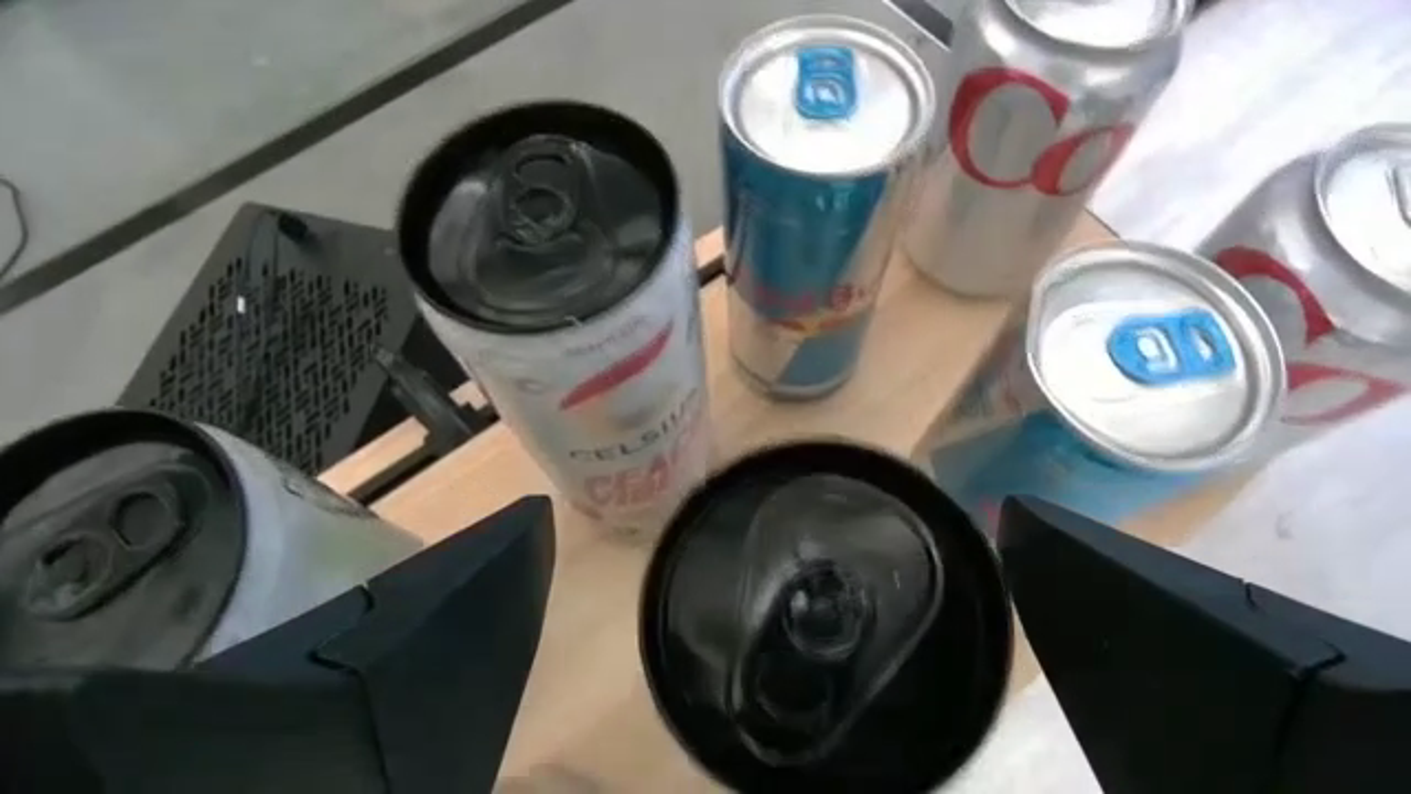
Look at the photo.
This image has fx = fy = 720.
- How far off is the canned beverage seen at (x=825, y=84) from the black-topped aluminium can seen at (x=541, y=223)?
- ~8.4cm
- What would you say the width of the black-topped aluminium can seen at (x=541, y=223) is?
- ~4.8cm
- In terms of distance to the camera, which is greater: the canned beverage seen at (x=825, y=84) or the black-topped aluminium can seen at (x=541, y=223)?
- the canned beverage
